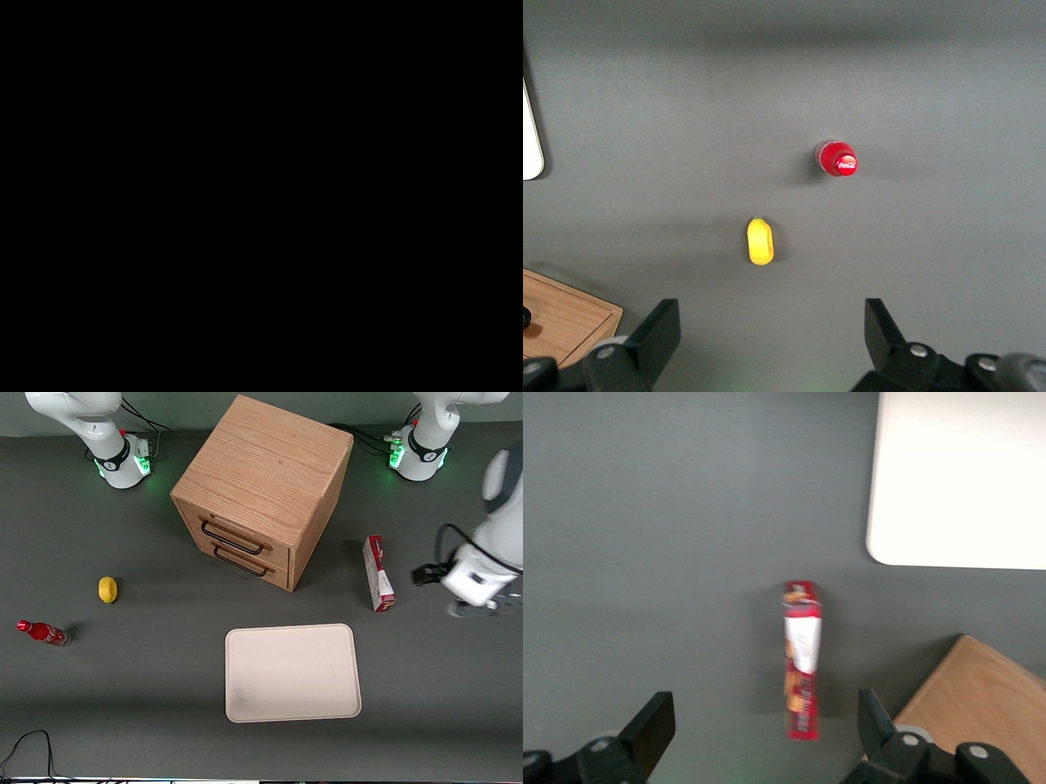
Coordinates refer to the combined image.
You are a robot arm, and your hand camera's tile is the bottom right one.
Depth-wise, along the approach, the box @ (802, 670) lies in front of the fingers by 23.5cm.
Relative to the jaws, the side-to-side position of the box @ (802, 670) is 3.4cm to the right.
